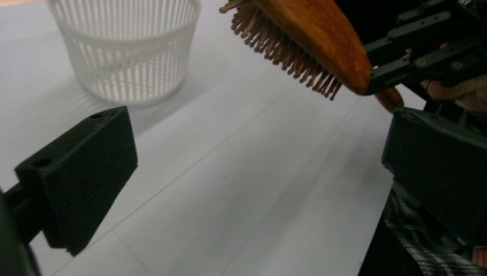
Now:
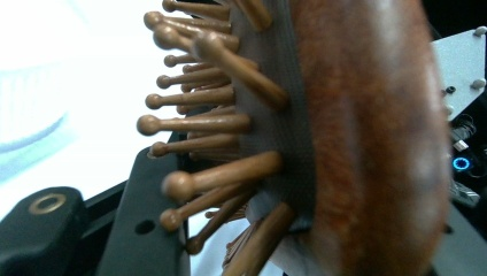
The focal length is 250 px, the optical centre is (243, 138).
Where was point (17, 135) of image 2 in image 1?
[156, 95]
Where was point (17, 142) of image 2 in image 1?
[157, 100]
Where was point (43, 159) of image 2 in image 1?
[172, 112]
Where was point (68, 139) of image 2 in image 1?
[186, 99]
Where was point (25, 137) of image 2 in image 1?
[161, 96]
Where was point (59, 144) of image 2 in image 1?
[181, 102]
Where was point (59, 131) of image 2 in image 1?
[180, 93]
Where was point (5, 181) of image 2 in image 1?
[152, 125]
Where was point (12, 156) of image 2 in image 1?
[154, 110]
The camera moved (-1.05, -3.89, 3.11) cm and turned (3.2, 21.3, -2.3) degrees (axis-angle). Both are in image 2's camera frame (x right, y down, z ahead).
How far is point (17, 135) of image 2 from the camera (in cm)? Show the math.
Match in image 1: (156, 95)
Lens distortion: small
With the camera's turn undone = (156, 95) rotated by (-3.2, -21.3, 2.3) degrees = (33, 95)
Disparity in y = 95 - 135 = -40 px
Pixels from centre = 95 - 138 = -43 px
Depth = (focal length · move down - pixels from centre · move ahead) / disparity = (250 · (-3.89) - (-43) · 3.11) / (-40) = (-972.5 - (-133.73)) / (-40) = -838.77 / (-40) = 21.0 cm
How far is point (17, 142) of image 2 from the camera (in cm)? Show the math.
Match in image 1: (157, 100)
Lens distortion: small
With the camera's turn undone = (157, 100) rotated by (-3.2, -21.3, 2.3) degrees = (34, 101)
Disparity in y = 101 - 142 = -41 px
Pixels from centre = 101 - 138 = -37 px
Depth = (focal length · move down - pixels from centre · move ahead) / disparity = (250 · (-3.89) - (-37) · 3.11) / (-41) = (-972.5 - (-115.07)) / (-41) = -857.43 / (-41) = 20.9 cm
